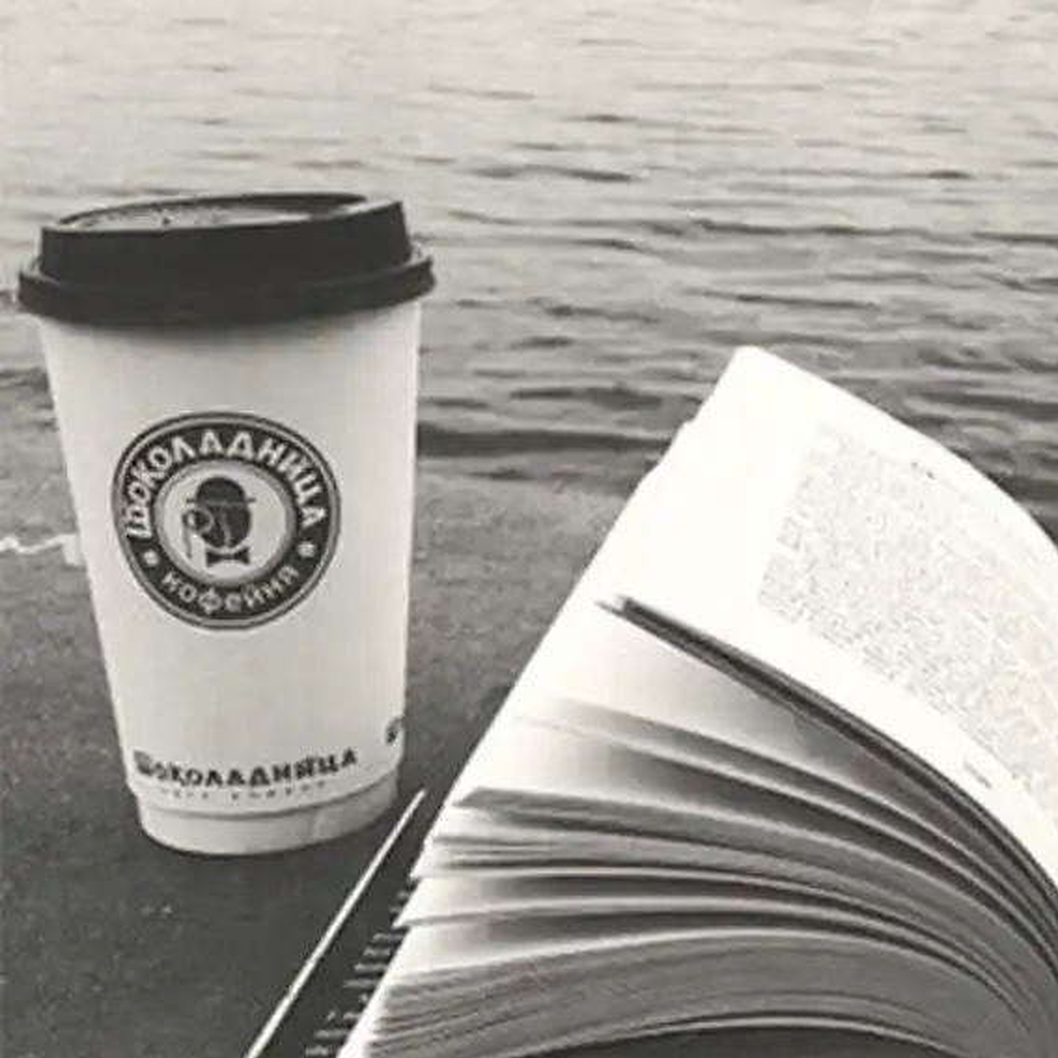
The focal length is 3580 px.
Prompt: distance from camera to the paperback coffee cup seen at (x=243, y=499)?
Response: Around 736mm.

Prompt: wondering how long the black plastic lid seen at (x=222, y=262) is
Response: around 81mm

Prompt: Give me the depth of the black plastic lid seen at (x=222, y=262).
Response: 719mm or so.

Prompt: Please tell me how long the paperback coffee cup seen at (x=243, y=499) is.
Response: Around 136mm, longest side.

